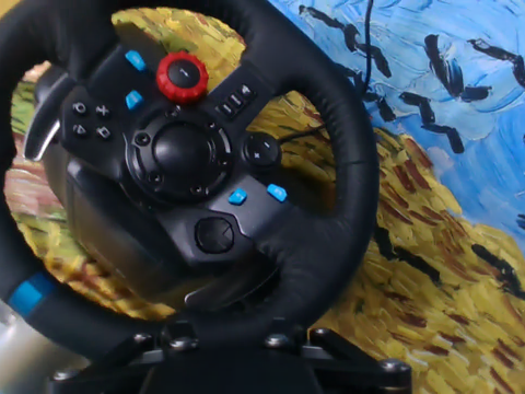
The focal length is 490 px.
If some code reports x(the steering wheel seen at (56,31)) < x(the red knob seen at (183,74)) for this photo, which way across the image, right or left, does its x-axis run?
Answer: right
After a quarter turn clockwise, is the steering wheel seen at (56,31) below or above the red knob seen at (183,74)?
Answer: above
